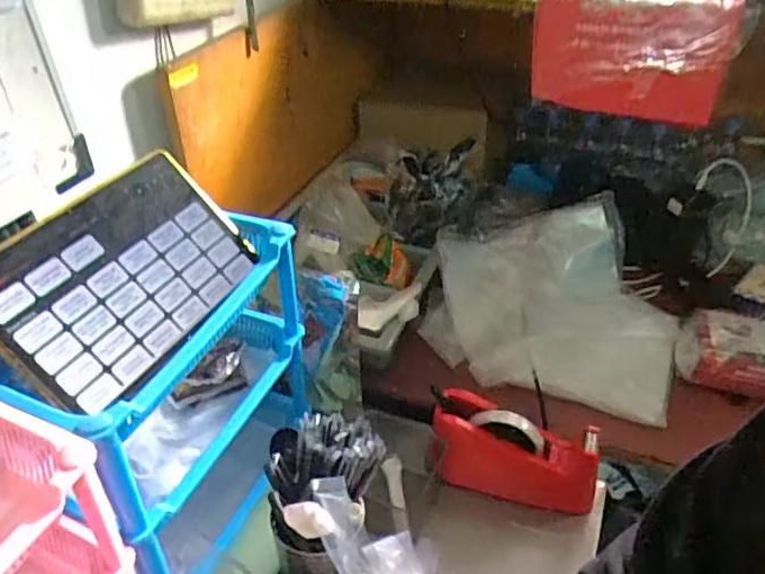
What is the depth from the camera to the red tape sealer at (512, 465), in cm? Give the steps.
Opposite edges: (433, 429), (598, 475)
Physical size parallel to the image plane ≈ 20.9 cm
Size in pixels = √((598 − 433)² + (475 − 429)²) = 171 px
Focal length ≈ 630 px
Distance = focal length × physical size / size in pixels = 630 × 20.9 / 171 = 77.0 cm
